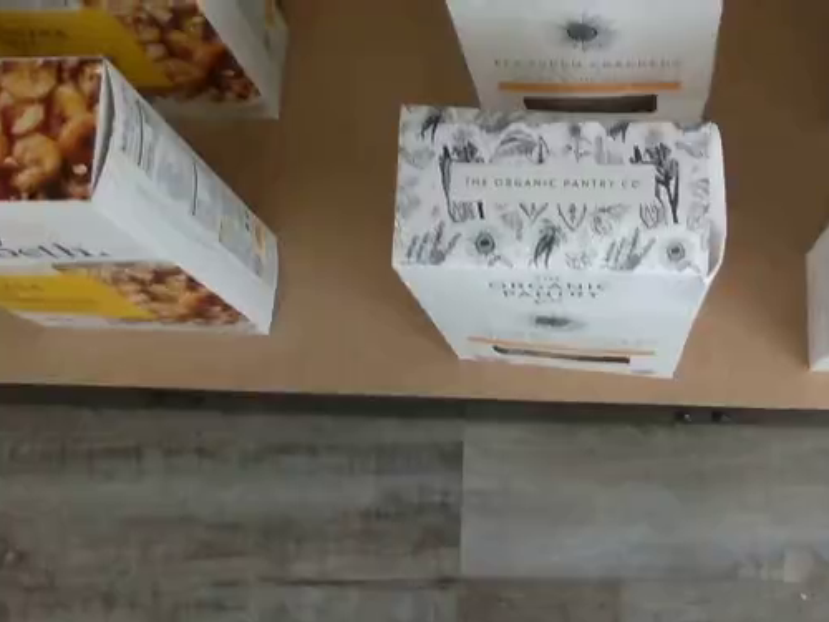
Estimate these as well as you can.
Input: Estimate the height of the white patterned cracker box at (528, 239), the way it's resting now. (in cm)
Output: ~19.4 cm
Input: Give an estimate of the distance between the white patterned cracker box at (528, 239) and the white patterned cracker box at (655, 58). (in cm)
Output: ~16.0 cm
